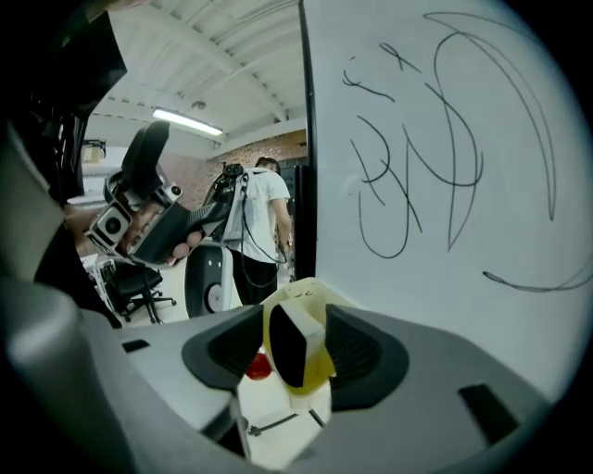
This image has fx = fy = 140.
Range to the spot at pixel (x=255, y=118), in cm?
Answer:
Approx. 224.5 centimetres
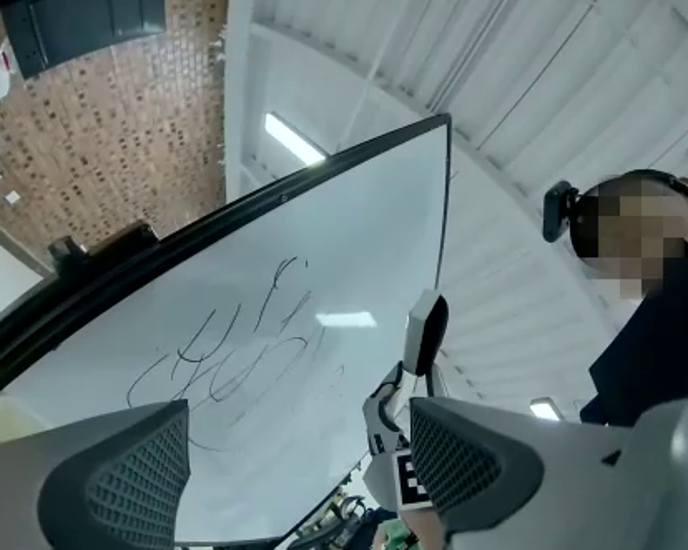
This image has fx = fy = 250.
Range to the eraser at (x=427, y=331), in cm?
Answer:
Approx. 27.1 centimetres
